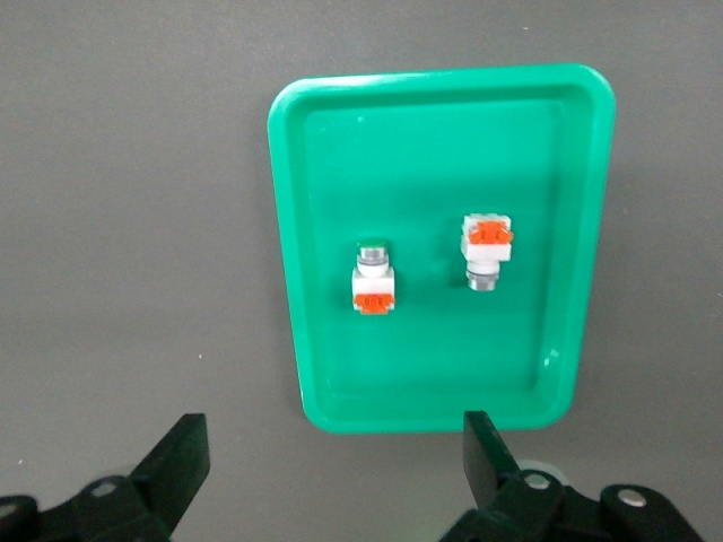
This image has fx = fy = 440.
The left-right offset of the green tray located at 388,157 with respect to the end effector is 0.029 metres to the right.
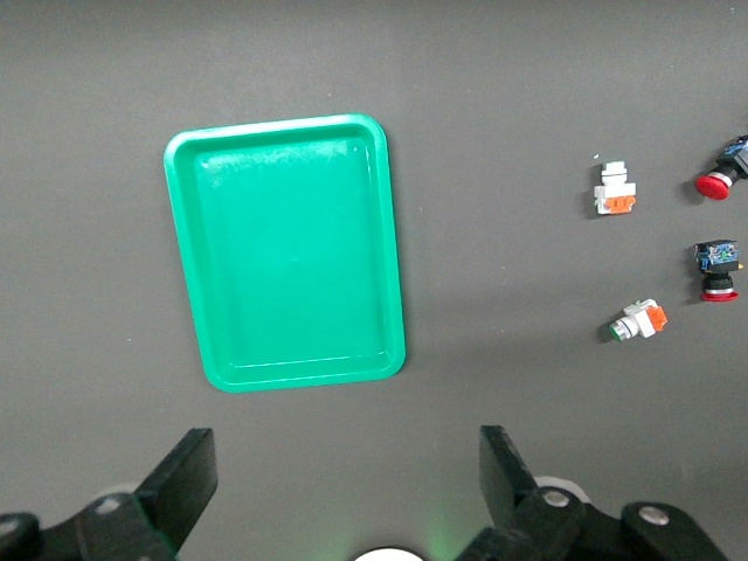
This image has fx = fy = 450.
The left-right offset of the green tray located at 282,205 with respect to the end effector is 0.110 metres to the left.
